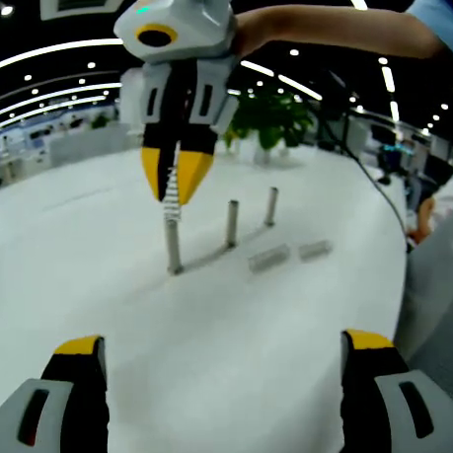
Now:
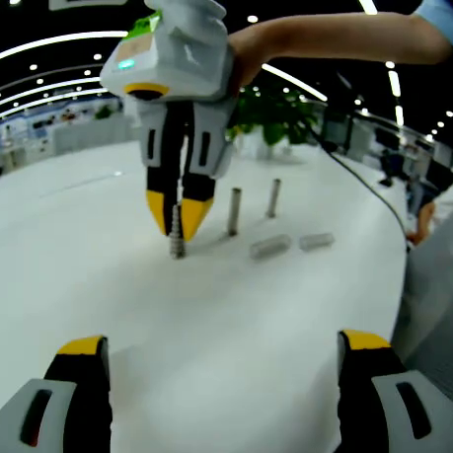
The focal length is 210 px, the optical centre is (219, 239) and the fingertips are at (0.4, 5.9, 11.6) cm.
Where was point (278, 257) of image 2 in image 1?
[277, 267]
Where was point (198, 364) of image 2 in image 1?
[199, 375]
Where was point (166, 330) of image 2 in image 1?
[167, 343]
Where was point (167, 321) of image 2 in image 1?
[167, 335]
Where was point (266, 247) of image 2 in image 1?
[265, 258]
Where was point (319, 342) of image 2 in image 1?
[319, 350]
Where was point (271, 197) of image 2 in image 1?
[269, 206]
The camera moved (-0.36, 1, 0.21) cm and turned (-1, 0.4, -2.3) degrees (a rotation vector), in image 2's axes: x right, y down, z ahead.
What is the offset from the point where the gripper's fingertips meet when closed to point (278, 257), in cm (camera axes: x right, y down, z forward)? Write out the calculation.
Match in image 1: (277, 267)
Lens distortion: small
With the camera's turn undone = (277, 267) rotated by (1, -0.4, 2.3) degrees = (274, 265)
Disparity in y = 265 − 257 = 8 px, too small to triangulate
Estimated depth ≈ 22.8 cm
Right of the camera ≈ 6.6 cm
Down from the camera ≈ 1.9 cm
Offset = (right, down, depth) − fingertips = (6.6, 1.9, 22.8) − (0.4, 5.9, 11.6) = (6.2, -4.0, 11.2) cm
If I closed now, would that point be between the fingertips? no
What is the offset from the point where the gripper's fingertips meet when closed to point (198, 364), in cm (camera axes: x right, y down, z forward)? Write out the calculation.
Match in image 1: (199, 375)
Lens distortion: too large to triangulate
Estimated depth ≈ 12.1 cm
Right of the camera ≈ -1.4 cm
Down from the camera ≈ 8.2 cm
Offset = (right, down, depth) − fingertips = (-1.4, 8.2, 12.1) − (0.4, 5.9, 11.6) = (-1.8, 2.3, 0.5) cm
If I closed now, would that point be between the fingertips? no
